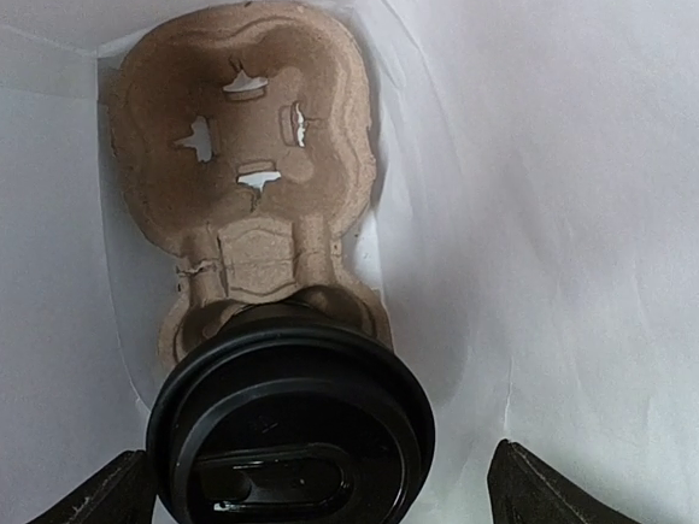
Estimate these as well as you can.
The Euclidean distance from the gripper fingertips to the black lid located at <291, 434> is 1.7 cm.
